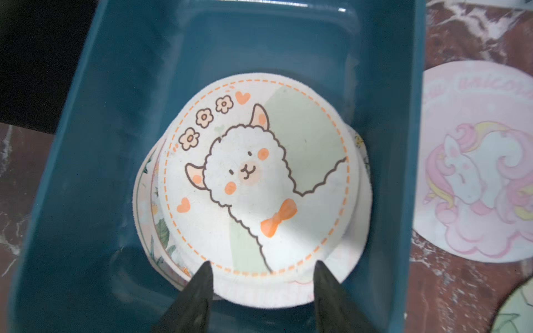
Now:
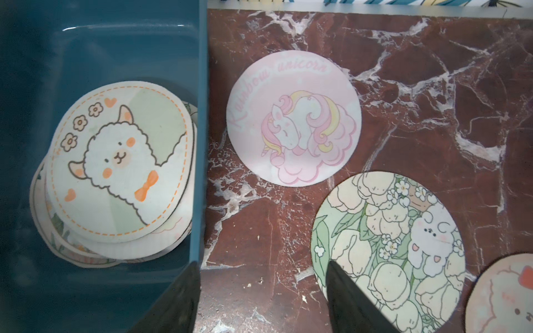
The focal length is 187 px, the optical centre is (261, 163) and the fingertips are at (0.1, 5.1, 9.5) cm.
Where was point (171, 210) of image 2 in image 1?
[312, 263]
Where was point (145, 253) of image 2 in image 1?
[264, 304]
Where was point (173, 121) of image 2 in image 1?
[324, 138]
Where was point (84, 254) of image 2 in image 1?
[186, 278]
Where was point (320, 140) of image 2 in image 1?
[518, 200]
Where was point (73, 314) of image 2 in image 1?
out of view
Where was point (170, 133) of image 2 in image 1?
[320, 153]
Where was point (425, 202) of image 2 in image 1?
out of view
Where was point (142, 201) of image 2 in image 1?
[270, 237]
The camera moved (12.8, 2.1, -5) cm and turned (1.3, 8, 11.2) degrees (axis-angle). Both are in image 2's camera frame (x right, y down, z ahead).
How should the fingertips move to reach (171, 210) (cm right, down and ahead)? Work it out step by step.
In image 1: (312, 263)
Lens distortion: small
With the camera's turn undone = (312, 263) rotated by (-1.3, -8, -11.2) degrees = (304, 256)
Disparity in x = 304 - 171 = 133 px
Pixels from centre = 304 - 261 = 43 px
Depth = (focal length · move right - pixels from centre · move ahead) / disparity = (187 · 12.8 - 43 · (-5)) / 133 = (2393.6 - (-215)) / 133 = 2608.6 / 133 = 19.6 cm
Right of the camera ≈ -9.3 cm
Down from the camera ≈ 4.5 cm
From the fingertips = (right, down, depth) - fingertips = (-9.3, 4.5, 19.6) - (0.1, 5.1, 9.5) = (-9.4, -0.6, 10.1) cm
Between the fingers? no
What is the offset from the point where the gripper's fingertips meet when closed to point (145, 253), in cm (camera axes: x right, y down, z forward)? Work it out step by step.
In image 1: (264, 304)
Lens distortion: small
With the camera's turn undone = (264, 304) rotated by (-1.3, -8, -11.2) degrees = (266, 310)
Disparity in x = 266 - 145 = 121 px
Pixels from centre = 266 - 261 = 5 px
Depth = (focal length · move right - pixels from centre · move ahead) / disparity = (187 · 12.8 - 5 · (-5)) / 121 = (2393.6 - (-25)) / 121 = 2418.6 / 121 = 20.0 cm
Right of the camera ≈ -12.4 cm
Down from the camera ≈ 9.0 cm
From the fingertips = (right, down, depth) - fingertips = (-12.4, 9.0, 20.0) - (0.1, 5.1, 9.5) = (-12.5, 3.9, 10.5) cm
Between the fingers? no
